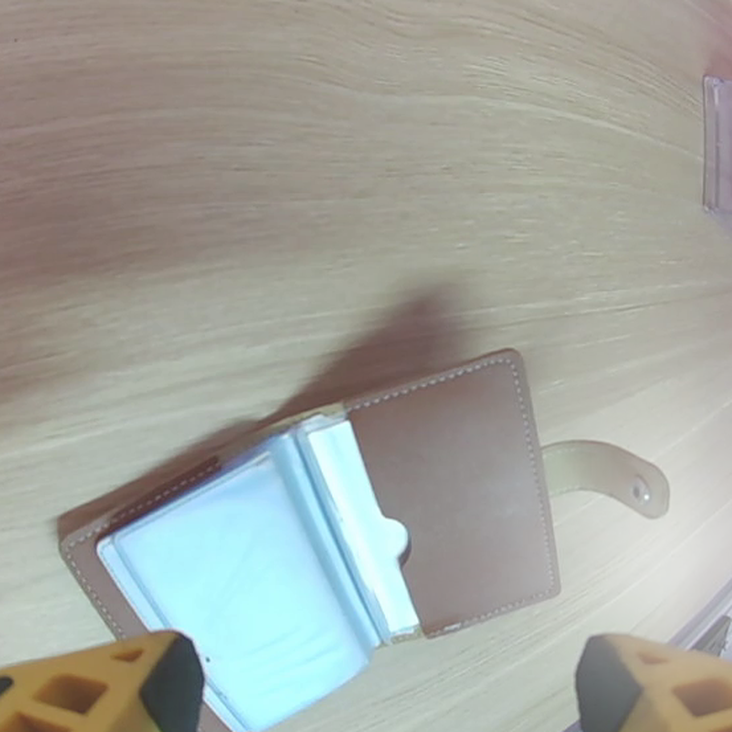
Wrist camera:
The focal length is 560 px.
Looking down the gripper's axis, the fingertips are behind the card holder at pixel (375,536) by 8 cm.
